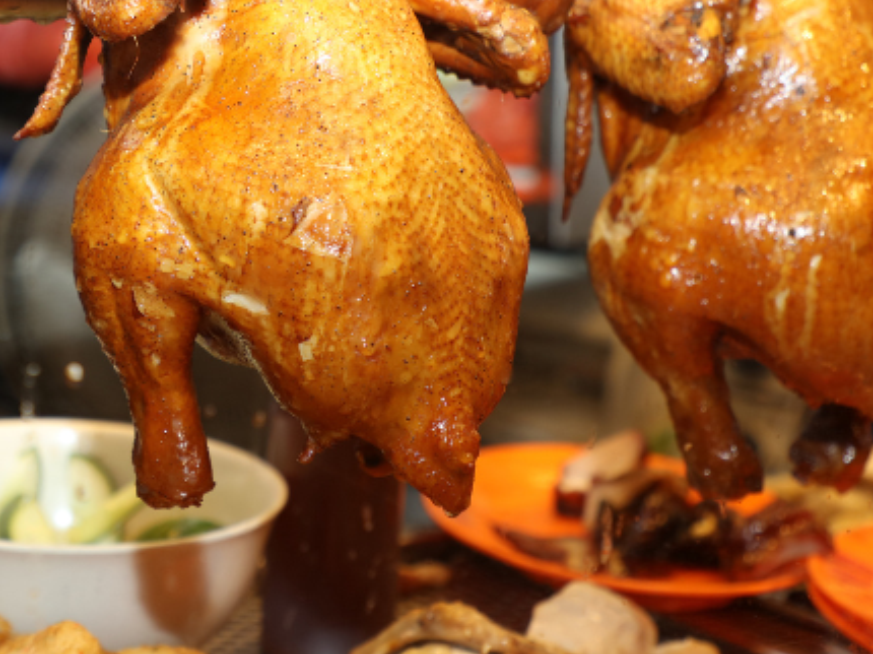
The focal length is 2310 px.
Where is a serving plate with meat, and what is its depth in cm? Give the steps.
Pixel: (547, 531)
Edges: (433, 506), (798, 583)
Size in pixels = √((798 - 433)² + (583 - 506)²) = 373 px
True size ≈ 19.4 cm
Distance = focal length × true size / size in pixels = 2310 × 19.4 / 373 = 120.1 cm
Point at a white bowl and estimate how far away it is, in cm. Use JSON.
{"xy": [57, 571], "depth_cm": 93.1}
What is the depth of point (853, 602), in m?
1.03
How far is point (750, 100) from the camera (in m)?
0.88
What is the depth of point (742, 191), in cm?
86.6
